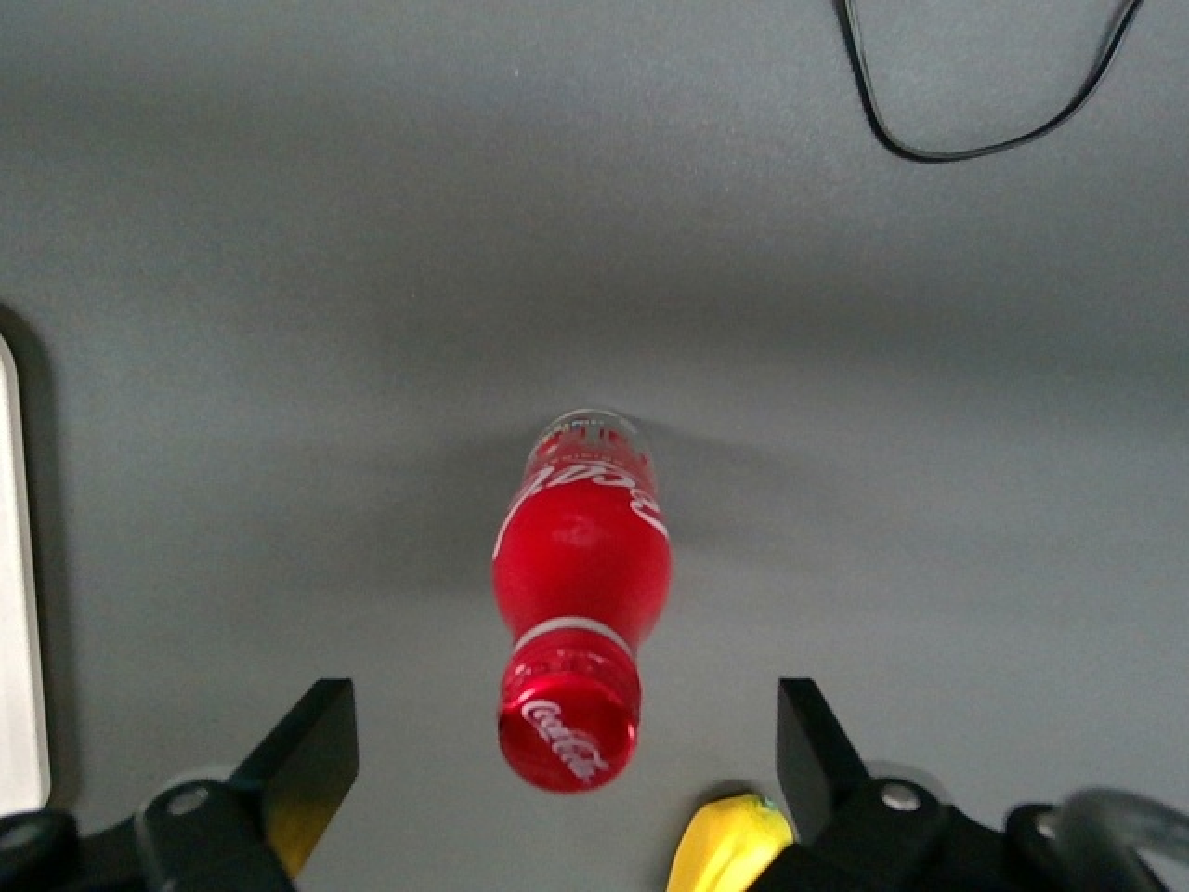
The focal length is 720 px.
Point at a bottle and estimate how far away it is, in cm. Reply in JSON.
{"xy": [580, 562], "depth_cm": 17.3}
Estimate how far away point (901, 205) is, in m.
0.28
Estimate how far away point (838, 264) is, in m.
0.29
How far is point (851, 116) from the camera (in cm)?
27.4
